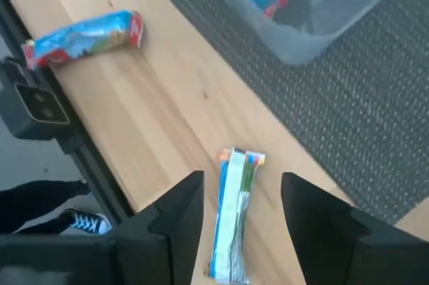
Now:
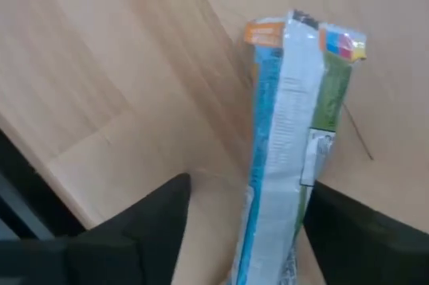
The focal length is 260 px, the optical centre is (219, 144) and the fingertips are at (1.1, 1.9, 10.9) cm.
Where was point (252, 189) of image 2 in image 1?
[218, 215]
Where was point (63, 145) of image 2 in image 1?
[147, 196]
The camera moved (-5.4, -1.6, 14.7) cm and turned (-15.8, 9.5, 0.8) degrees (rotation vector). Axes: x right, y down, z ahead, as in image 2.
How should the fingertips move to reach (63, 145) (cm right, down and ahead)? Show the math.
In image 1: (147, 196)
Lens distortion: small
With the camera's turn undone = (147, 196) rotated by (15.8, -9.5, -0.8) degrees = (100, 126)
Disparity in x = 100 − 63 = 37 px
Pixels from centre = 100 − 219 = -119 px
Depth = (focal length × move right − pixels from centre × move ahead) ÷ disparity = (260 × (-5.4) − (-119) × 14.7) ÷ 37 = (-1404 − (-1749.3)) ÷ 37 = 345.3 ÷ 37 = 9.3 cm
Right of the camera = (x − centre x) × depth ÷ focal length = (63 − 219) × 9.3 ÷ 260 = -5.6 cm
Down from the camera = (y − centre y) × depth ÷ focal length = (145 − 144) × 9.3 ÷ 260 = 0.0 cm
Offset = (right, down, depth) − fingertips = (-5.6, 0.0, 9.3) − (1.1, 1.9, 10.9) = (-6.7, -1.9, -1.6) cm
Would closing now pinch that exact spot? no
